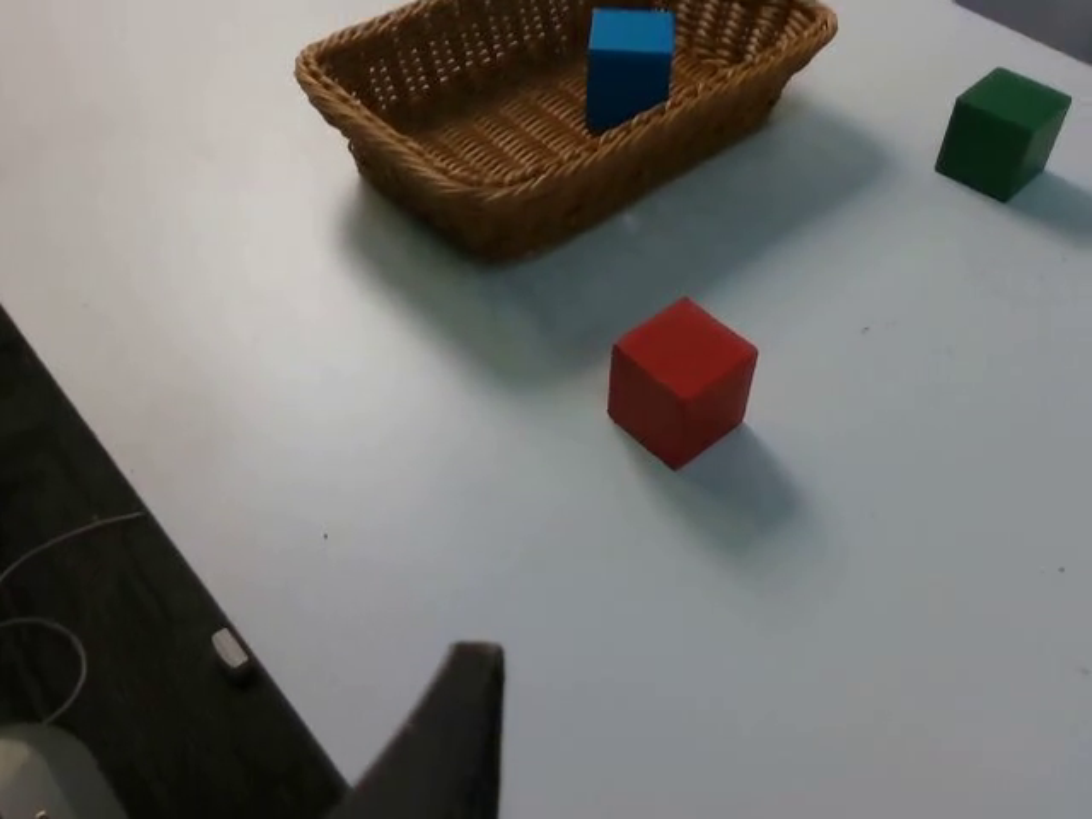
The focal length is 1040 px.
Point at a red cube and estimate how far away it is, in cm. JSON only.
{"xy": [683, 379], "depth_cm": 46.7}
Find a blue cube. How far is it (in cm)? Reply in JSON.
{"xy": [628, 65], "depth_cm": 62.5}
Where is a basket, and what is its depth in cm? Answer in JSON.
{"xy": [495, 188], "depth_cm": 52.3}
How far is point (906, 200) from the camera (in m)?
0.633
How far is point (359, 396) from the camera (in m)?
0.531
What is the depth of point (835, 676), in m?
0.429
